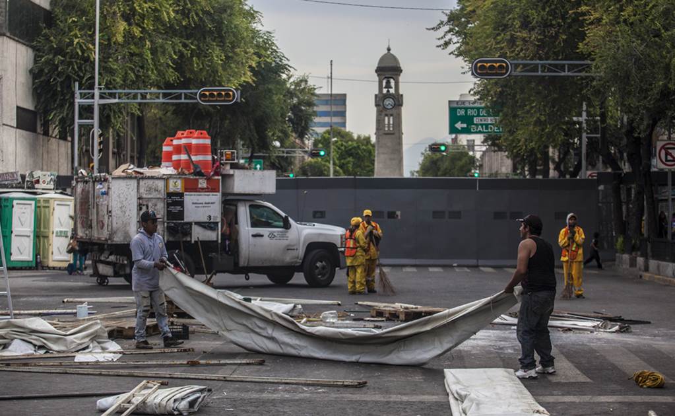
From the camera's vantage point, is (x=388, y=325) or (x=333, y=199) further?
(x=333, y=199)

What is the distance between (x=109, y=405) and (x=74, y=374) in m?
2.41

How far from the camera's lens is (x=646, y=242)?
31.9 metres

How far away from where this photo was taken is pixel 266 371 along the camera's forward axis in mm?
11492

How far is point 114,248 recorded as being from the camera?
22.8 m

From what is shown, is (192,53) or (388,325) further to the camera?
(192,53)

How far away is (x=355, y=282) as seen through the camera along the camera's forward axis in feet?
74.4

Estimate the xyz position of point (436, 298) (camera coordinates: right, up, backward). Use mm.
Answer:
(2108, -1932, -21578)

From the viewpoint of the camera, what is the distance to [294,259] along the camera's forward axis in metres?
24.5

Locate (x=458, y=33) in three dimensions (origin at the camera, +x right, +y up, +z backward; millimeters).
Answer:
(5185, 7494, -43500)

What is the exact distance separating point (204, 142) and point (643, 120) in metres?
13.7

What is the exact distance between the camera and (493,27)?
111 ft

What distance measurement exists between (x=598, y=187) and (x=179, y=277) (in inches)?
1213

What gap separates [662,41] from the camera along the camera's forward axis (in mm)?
26453

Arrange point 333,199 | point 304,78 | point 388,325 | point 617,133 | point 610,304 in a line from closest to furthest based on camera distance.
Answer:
point 388,325
point 610,304
point 333,199
point 617,133
point 304,78

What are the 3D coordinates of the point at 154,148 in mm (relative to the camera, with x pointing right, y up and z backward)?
(-10971, 3572, -60594)

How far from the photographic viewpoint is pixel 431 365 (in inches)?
478

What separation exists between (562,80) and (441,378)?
24.0 m

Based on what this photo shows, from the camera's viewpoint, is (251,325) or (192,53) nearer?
(251,325)

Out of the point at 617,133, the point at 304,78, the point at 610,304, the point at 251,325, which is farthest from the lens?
the point at 304,78

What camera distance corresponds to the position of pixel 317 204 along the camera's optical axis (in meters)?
40.5

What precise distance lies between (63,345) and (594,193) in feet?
104

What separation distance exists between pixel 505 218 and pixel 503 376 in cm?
3049
